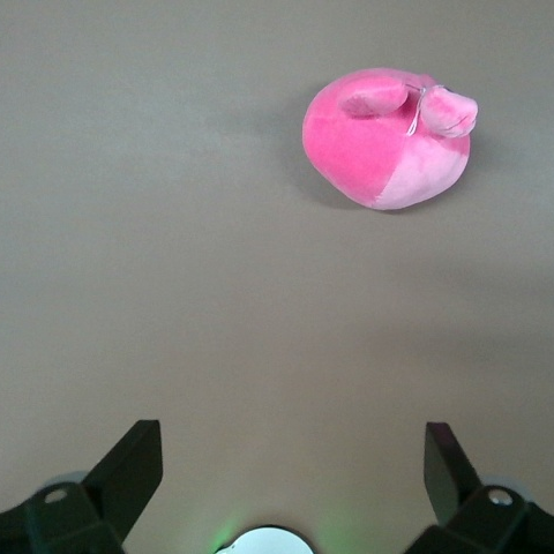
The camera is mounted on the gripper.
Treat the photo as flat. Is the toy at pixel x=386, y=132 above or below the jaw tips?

above

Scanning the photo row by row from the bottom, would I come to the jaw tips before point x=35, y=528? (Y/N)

N

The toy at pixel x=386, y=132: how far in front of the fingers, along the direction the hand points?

26.9cm

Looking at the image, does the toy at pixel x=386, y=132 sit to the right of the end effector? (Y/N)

Y

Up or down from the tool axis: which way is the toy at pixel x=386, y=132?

up

